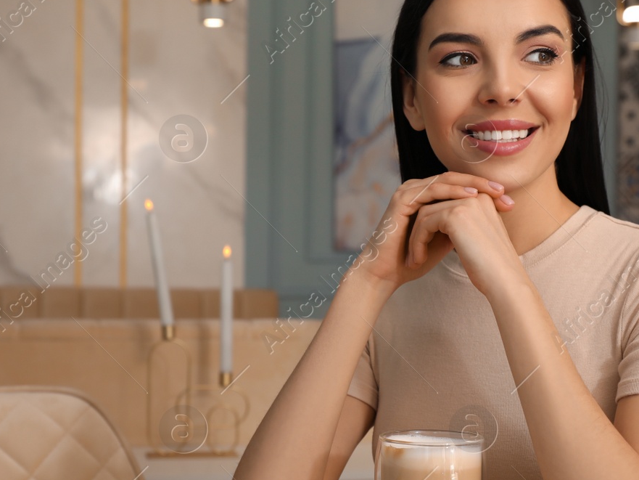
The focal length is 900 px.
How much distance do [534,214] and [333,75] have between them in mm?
3782

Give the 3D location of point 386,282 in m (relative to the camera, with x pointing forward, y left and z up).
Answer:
(1.20, -0.09, -0.06)

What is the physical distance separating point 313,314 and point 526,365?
411 cm

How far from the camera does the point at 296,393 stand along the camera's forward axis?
113cm

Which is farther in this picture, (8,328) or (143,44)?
(143,44)

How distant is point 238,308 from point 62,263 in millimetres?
961

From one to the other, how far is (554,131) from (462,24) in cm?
20

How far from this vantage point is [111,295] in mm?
4545

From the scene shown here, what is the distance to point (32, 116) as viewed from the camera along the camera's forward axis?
4646mm

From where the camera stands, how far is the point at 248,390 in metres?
2.03

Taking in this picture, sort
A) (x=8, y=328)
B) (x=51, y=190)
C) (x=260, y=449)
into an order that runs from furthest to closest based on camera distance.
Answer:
1. (x=51, y=190)
2. (x=8, y=328)
3. (x=260, y=449)

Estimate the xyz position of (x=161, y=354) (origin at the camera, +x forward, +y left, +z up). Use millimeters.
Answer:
(2029, 359, -259)

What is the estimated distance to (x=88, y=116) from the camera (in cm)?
471

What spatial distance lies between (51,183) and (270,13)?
147 cm

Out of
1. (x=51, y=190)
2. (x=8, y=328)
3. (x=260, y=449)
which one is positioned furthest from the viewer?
(x=51, y=190)

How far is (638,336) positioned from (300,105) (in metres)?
3.98

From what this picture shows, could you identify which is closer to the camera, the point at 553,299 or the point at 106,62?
the point at 553,299

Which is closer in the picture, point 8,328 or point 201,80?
point 8,328

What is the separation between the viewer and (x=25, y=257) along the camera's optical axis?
15.2ft

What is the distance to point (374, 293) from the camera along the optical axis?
3.89 ft

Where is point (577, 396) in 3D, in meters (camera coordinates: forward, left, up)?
(0.96, -0.28, -0.17)

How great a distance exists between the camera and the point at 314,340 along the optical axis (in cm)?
116

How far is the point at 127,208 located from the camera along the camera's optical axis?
4.74 m
